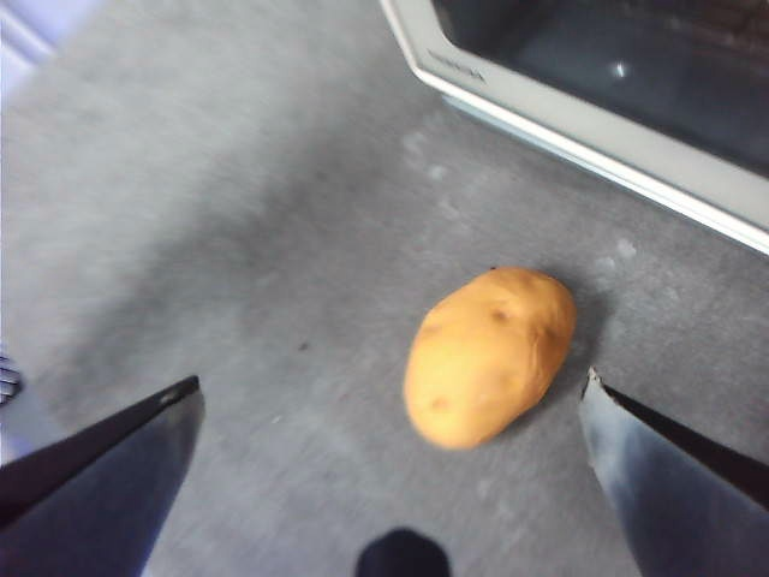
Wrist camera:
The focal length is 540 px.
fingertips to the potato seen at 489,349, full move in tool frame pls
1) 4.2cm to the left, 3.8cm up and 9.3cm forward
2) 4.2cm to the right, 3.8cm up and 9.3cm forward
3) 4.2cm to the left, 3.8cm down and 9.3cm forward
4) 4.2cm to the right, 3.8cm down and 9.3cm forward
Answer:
4)
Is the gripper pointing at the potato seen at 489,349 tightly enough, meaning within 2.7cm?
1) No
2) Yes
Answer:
1)
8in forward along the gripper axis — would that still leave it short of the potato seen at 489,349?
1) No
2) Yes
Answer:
1)
